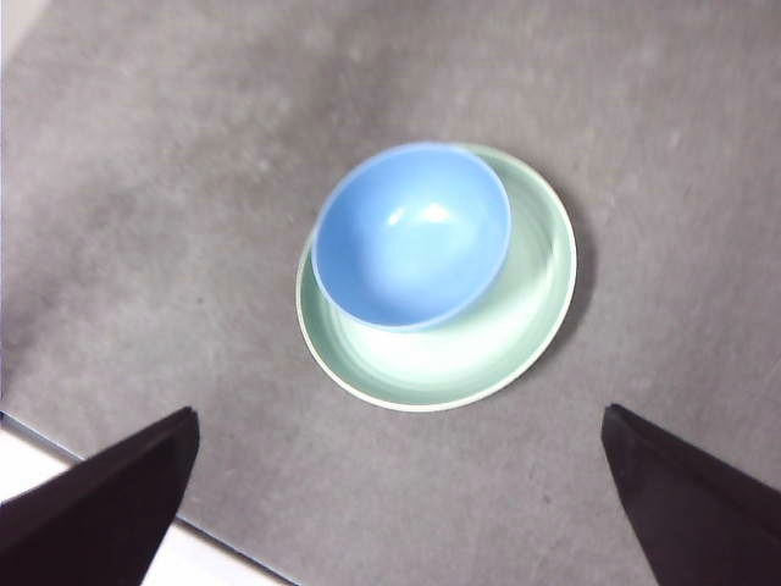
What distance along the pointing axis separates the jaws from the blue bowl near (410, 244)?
30.3 cm
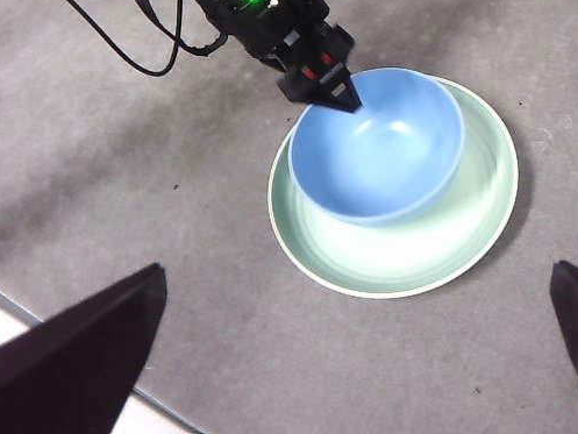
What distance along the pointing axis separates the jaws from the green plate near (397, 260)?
24.2 cm
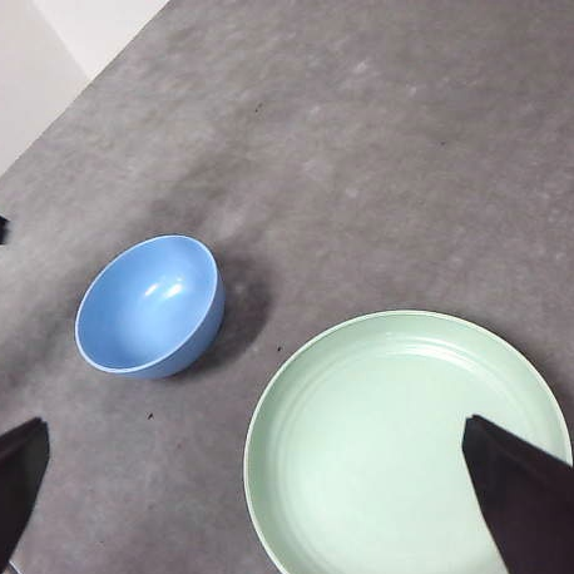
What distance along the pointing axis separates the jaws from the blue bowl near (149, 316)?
37.6 cm
